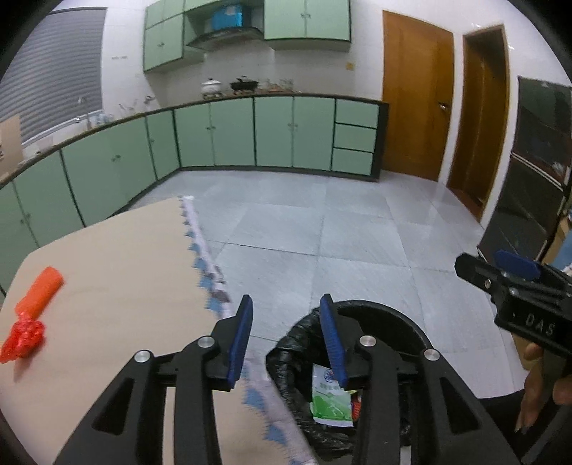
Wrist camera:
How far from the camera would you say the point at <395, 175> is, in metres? 2.126 metres
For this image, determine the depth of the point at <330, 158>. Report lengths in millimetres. 1855 millimetres
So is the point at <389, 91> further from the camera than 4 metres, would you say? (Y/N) N
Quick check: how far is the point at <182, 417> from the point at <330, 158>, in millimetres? 2035 millimetres
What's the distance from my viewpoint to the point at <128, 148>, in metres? 1.382 metres
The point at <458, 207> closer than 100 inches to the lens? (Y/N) Y
